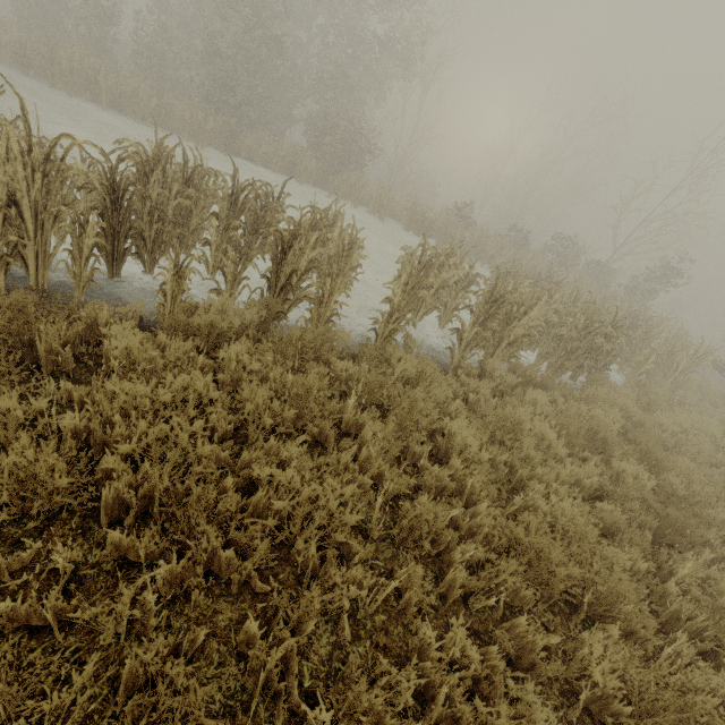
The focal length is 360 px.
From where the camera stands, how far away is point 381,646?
103 inches

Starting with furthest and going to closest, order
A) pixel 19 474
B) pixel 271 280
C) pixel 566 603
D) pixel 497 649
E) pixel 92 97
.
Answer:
pixel 92 97 → pixel 271 280 → pixel 566 603 → pixel 497 649 → pixel 19 474

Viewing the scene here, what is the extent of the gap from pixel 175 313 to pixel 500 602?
14.9 ft

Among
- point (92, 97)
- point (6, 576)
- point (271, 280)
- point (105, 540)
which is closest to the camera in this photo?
point (6, 576)

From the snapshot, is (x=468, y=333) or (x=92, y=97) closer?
(x=468, y=333)

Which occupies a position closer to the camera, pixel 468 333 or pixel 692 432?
pixel 468 333

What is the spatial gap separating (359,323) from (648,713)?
249 inches

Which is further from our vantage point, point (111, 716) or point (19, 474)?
point (19, 474)

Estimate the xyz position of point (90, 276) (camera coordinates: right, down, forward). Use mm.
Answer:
(-3452, -1084, 4594)

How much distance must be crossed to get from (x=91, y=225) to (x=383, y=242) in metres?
13.3

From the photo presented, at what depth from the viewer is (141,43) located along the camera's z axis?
21703mm

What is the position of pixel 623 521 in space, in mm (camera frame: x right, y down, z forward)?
(3132, 1909, 4348)

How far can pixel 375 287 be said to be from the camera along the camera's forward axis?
10297 mm

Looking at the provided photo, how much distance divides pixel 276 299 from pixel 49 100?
17193 mm

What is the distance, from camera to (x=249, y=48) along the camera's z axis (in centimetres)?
1780

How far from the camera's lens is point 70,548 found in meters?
2.39

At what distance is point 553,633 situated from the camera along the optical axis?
3.18 meters

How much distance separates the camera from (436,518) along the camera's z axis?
335cm

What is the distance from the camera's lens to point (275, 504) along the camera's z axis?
257 centimetres

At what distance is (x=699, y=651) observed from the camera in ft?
11.3

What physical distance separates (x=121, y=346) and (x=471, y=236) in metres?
19.7
